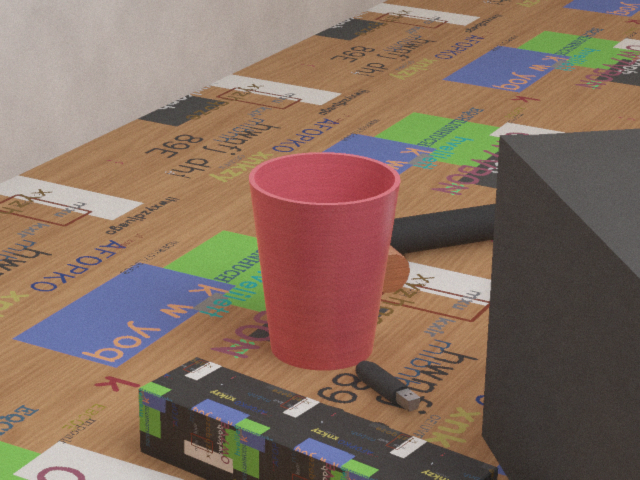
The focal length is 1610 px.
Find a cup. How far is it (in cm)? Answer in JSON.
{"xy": [323, 253], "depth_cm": 89.0}
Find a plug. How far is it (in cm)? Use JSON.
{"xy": [387, 385], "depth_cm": 89.0}
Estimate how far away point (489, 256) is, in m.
1.09
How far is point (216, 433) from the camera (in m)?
0.80
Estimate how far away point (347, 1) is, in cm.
165.3
